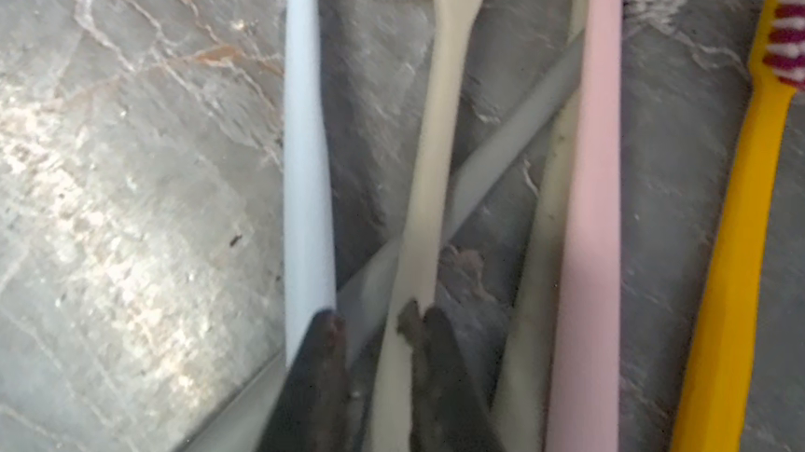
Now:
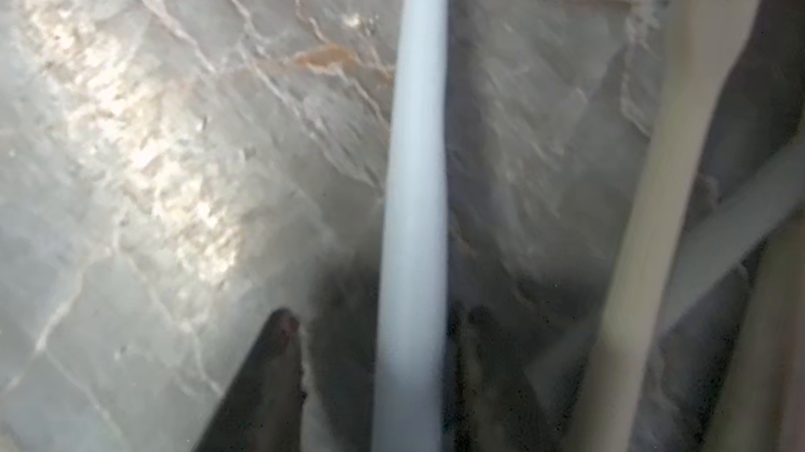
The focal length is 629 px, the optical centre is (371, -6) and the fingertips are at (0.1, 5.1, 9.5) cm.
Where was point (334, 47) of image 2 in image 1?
[225, 45]
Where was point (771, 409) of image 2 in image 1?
[551, 284]
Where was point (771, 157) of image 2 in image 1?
[528, 97]
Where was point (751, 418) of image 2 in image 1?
[537, 292]
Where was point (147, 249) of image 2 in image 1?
[83, 213]
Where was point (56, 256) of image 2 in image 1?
[8, 226]
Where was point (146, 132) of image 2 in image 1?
[81, 121]
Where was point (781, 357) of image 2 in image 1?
[555, 244]
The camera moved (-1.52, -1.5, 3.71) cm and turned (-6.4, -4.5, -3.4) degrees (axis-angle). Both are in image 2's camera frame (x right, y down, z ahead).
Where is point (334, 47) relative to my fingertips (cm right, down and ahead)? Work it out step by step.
In image 1: (225, 45)
Lens distortion: small
With the camera's turn undone = (225, 45) rotated by (6.4, 4.5, 3.4) degrees = (276, -33)
Disparity in y = -33 − 47 = -80 px
Pixels from centre = -33 − (-6) = -27 px
Depth = (focal length × move down − pixels from centre × move ahead) / disparity = (629 × (-1.5) − (-27) × 3.71) / (-80) = (-943.5 − (-100.17)) / (-80) = -843.33 / (-80) = 10.5 cm
Right of the camera = (x − centre x) × depth / focal length = (334 − 371) × 10.5 / 629 = -0.6 cm
Down from the camera = (y − centre y) × depth / focal length = (47 − (-6)) × 10.5 / 629 = 0.9 cm
From the fingertips = (right, down, depth) − fingertips = (-0.6, 0.9, 10.5) − (0.1, 5.1, 9.5) = (-0.7, -4.2, 1.0) cm
If I closed now, would that point be between the fingertips? no
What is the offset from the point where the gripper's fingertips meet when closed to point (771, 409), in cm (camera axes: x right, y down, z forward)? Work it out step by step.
In image 1: (551, 284)
Lens distortion: small
With the camera's turn undone = (551, 284) rotated by (6.4, 4.5, 3.4) degrees = (581, 220)
Disparity in x = 581 − 771 = -190 px
Pixels from centre = 581 − 371 = 210 px
Depth = (focal length × move right − pixels from centre × move ahead) / disparity = (629 × (-1.52) − 210 × 3.71) / (-190) = (-956.08 − 779.1) / (-190) = -1735.18 / (-190) = 9.1 cm
Right of the camera ≈ 5.8 cm
Down from the camera ≈ 5.7 cm
From the fingertips = (right, down, depth) − fingertips = (5.8, 5.7, 9.1) − (0.1, 5.1, 9.5) = (5.7, 0.6, -0.4) cm
If I closed now, would that point be between the fingertips? no
